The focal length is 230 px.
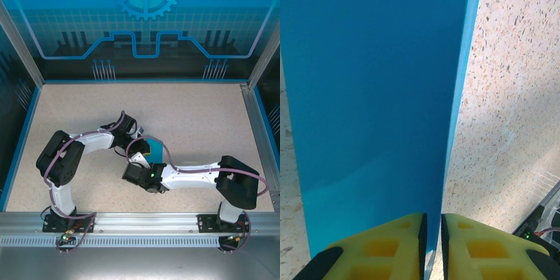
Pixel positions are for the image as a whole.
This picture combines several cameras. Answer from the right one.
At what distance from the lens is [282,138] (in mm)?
83

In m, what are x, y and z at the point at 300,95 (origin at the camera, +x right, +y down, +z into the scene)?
(-0.042, -0.016, 0.080)

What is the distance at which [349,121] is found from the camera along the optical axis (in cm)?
9.7

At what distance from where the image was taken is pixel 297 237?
10.2 cm

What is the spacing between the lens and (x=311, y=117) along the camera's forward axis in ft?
0.28

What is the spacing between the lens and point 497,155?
217mm

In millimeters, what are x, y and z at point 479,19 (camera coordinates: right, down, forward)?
(34, -69, 128)

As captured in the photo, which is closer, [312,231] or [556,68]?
[312,231]

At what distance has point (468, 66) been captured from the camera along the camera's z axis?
0.448 feet

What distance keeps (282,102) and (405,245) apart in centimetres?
6.2

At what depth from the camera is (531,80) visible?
206mm

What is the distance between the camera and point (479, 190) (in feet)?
0.72

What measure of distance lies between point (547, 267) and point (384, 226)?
49mm

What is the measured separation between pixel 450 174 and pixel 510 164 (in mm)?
113

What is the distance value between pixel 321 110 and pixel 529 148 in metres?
0.26

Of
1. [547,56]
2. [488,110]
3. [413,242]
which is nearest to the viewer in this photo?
[413,242]

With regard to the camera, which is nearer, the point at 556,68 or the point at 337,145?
the point at 337,145
